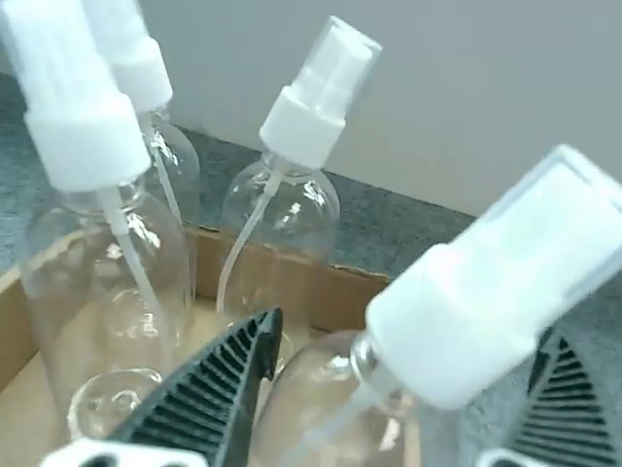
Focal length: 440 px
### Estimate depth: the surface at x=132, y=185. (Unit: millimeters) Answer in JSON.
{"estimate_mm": 107}

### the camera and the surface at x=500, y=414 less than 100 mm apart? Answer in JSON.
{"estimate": false}

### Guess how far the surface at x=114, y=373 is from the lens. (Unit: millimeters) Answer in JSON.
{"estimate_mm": 135}

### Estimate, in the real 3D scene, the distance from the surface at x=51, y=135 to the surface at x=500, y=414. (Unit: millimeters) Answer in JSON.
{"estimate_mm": 207}

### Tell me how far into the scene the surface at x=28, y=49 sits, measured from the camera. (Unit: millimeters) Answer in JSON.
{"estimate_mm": 86}

